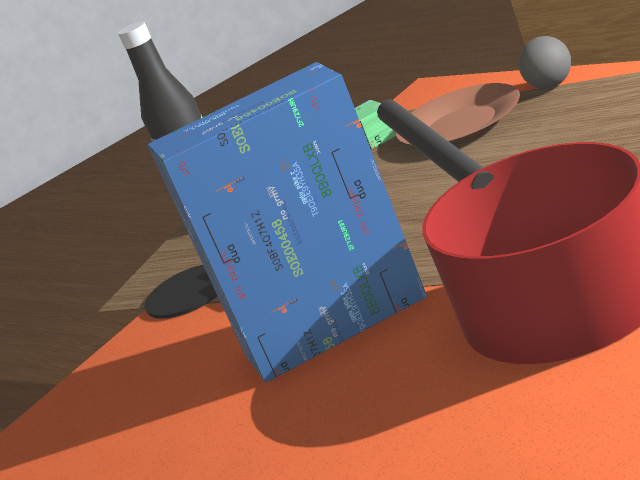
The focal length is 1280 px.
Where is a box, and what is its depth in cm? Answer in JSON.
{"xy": [290, 218], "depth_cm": 102.4}
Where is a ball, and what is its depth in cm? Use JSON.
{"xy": [544, 62], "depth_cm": 135.9}
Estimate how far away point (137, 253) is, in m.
3.566
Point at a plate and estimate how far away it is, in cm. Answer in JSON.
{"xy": [467, 110], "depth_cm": 141.5}
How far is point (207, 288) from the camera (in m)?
1.256
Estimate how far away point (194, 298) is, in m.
1.247
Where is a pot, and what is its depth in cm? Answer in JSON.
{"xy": [527, 212], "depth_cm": 105.8}
